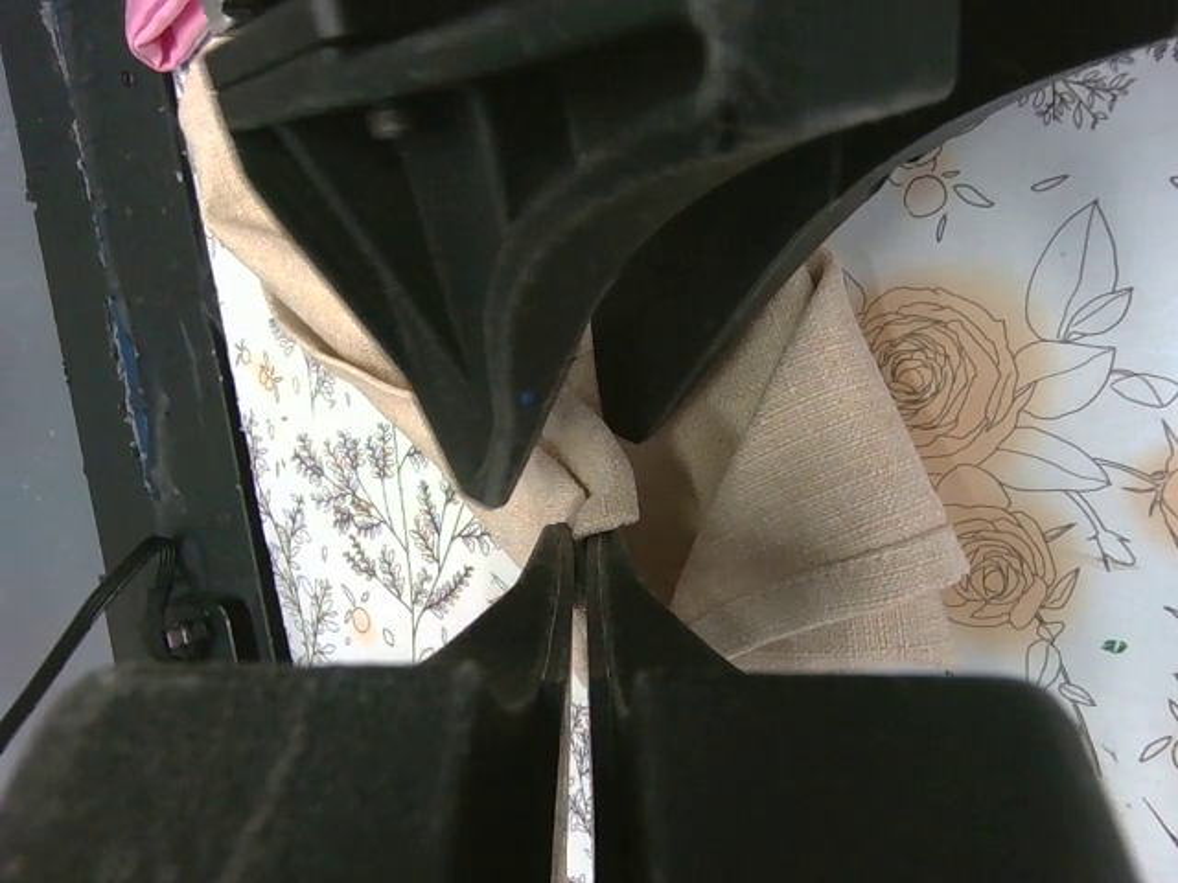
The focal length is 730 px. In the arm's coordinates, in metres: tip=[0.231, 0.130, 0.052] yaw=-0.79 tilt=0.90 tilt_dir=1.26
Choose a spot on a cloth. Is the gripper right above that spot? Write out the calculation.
Cloth: at (166, 28)
Spot straight below the gripper: (649, 516)
Gap right in the picture ≈ -0.190 m
Gap up in the picture ≈ 0.157 m
Picture right, in the arm's axes = (cos(yaw), sin(yaw)) = (cos(-0.79), sin(-0.79)) = (0.704, -0.710)
Picture up, in the arm's axes = (-sin(yaw), cos(yaw)) = (0.710, 0.704)
Move = gap right × picture right + gap up × picture up = -0.190 × (0.704, -0.710) + 0.157 × (0.710, 0.704) = (-0.022, 0.245) m
New position = tip + move = (0.231, 0.130) + (-0.022, 0.245) = (0.209, 0.375) m
Length of the move = √((-0.022)² + 0.245²) = 0.246 m
Lined up (within 0.02 m)? 0.246 ≥ 0.02, so no
